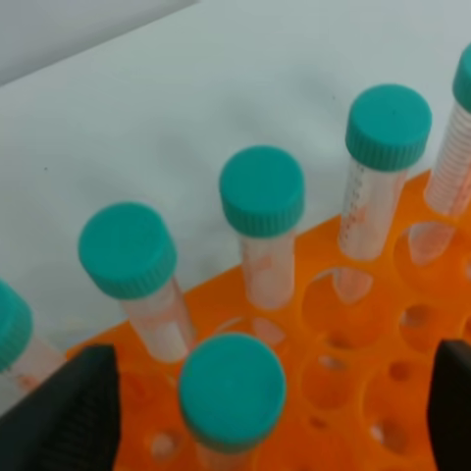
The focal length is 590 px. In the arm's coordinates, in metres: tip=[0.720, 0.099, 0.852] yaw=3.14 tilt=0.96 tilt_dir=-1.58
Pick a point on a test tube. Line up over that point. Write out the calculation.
Test tube: at (262, 188)
Where the gripper would land: (270, 458)
Gap right in the picture ≈ -0.003 m
Gap up in the picture ≈ 0.047 m
Picture right, in the arm's axes = (cos(yaw), sin(yaw)) = (cos(3.14), sin(3.14)) = (-1.000, 0.002)
Picture up, in the arm's axes = (-sin(yaw), cos(yaw)) = (-0.002, -1.000)
Move = gap right * picture right + gap up * picture up = -0.003 * (-1.000, 0.002) + 0.047 * (-0.002, -1.000) = (0.003, -0.047) m
New position = tip + move = (0.720, 0.099) + (0.003, -0.047) = (0.723, 0.052) m
Distance to move = sqrt(0.003^2 + (-0.047)^2) = 0.047 m
Lined up before the move (within 0.02 m)? 0.047 >= 0.02, so no
